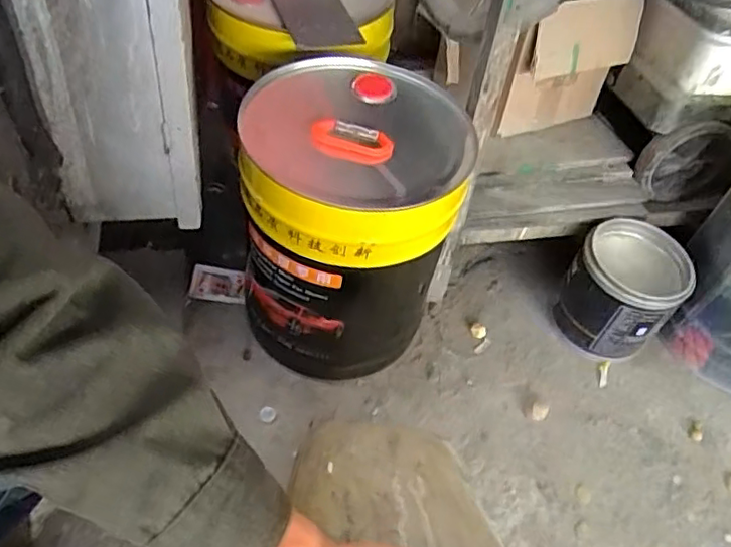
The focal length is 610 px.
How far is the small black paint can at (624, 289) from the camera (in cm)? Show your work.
Edges: (666, 233), (569, 341)
Real span ≈ 21.7 cm
Span in the image = √((666 − 569)² + (341 − 233)²) = 145 px
Distance from the camera = focal length × real span / span in the image = 610 × 21.7 / 145 = 91.3 cm
